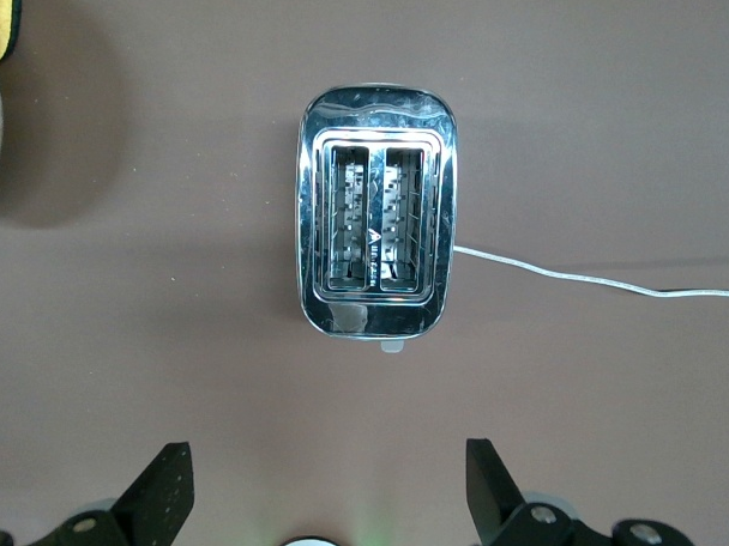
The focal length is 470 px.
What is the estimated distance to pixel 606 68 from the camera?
0.591 m

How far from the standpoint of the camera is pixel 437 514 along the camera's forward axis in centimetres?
72.1

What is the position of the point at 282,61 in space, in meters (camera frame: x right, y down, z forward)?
(-0.104, -0.269, 0.590)

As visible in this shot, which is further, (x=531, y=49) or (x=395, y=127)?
(x=531, y=49)

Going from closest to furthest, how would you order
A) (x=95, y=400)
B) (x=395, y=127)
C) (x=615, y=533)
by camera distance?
(x=615, y=533) < (x=395, y=127) < (x=95, y=400)

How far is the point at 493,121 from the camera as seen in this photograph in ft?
1.981

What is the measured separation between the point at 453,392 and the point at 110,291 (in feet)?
1.682

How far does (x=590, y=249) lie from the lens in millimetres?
637

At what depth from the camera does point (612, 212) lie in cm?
62.8

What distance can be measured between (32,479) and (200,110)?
62.5cm

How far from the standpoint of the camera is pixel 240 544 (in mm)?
732

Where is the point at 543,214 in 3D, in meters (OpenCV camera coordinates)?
(0.242, -0.078, 0.628)

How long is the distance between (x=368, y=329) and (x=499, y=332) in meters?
0.264

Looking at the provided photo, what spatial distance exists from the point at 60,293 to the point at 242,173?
0.316m

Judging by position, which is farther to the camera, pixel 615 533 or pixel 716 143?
pixel 716 143

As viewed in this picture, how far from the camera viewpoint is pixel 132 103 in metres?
0.599

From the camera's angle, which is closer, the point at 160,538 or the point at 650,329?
the point at 160,538

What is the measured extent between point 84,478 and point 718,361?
0.972 m

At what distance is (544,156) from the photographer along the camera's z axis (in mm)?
613

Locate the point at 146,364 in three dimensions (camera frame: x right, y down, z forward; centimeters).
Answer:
(-31.8, 13.4, 67.1)

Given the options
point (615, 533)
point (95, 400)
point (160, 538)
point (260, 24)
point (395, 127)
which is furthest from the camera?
point (95, 400)

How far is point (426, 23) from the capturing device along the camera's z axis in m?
0.581

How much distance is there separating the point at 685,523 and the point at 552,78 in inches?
27.98
